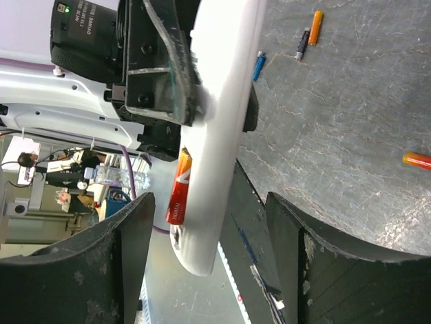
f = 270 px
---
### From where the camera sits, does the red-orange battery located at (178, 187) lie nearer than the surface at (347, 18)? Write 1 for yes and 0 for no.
1

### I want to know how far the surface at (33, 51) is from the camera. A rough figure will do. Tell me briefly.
574 mm, roughly.

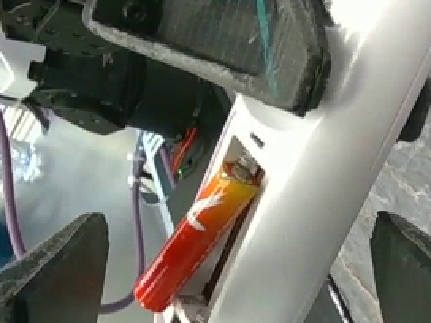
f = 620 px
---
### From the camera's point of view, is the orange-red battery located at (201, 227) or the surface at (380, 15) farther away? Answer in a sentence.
The orange-red battery located at (201, 227) is farther.

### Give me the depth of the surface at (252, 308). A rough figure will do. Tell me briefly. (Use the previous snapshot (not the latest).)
Roughly 366 mm.

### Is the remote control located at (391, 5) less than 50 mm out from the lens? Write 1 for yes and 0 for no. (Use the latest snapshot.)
0

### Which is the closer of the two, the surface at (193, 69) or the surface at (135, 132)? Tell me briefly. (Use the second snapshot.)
The surface at (193, 69), I think.

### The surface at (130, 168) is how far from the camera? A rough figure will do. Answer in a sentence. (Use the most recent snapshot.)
That's 607 mm.

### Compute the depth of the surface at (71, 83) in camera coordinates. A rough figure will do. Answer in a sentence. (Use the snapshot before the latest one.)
That's 299 mm.

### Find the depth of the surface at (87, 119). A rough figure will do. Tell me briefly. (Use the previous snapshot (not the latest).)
Close to 405 mm.

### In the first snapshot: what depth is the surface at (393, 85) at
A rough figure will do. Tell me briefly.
Depth: 263 mm.

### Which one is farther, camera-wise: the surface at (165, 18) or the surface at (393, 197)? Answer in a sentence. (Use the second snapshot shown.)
The surface at (393, 197) is deeper.

